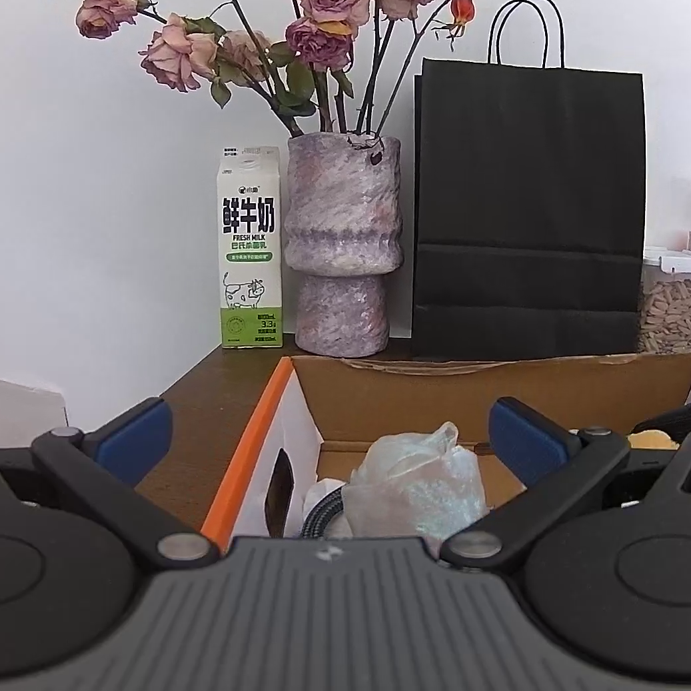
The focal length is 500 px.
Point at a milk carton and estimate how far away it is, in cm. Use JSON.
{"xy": [250, 246], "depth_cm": 55.6}
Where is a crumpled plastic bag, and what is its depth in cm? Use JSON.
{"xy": [422, 480], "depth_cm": 18.0}
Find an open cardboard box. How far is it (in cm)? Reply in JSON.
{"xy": [469, 400], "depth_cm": 32.9}
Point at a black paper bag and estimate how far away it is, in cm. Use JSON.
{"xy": [529, 206], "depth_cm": 48.8}
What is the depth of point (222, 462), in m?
0.326
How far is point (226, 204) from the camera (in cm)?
54.6
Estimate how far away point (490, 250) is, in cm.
50.0
